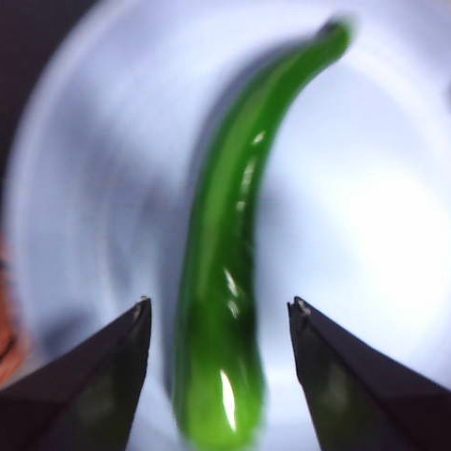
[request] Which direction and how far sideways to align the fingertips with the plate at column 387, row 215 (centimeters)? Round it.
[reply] 8 cm to the right or so.
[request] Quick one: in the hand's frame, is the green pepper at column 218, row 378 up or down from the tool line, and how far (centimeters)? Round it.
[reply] It's 5 cm down in the gripper's frame.
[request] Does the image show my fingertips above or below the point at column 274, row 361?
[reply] The fingertips appear above the point at column 274, row 361 in the image.
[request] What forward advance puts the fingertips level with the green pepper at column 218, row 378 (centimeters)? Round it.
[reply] Something like 3 cm.
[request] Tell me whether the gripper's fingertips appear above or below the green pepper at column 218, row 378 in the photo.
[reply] In the photo, the gripper's fingertips are above the green pepper at column 218, row 378.
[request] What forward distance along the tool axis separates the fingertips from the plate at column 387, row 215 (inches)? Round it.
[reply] 3 in forward.
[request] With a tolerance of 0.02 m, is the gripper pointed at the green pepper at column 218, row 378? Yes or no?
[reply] no
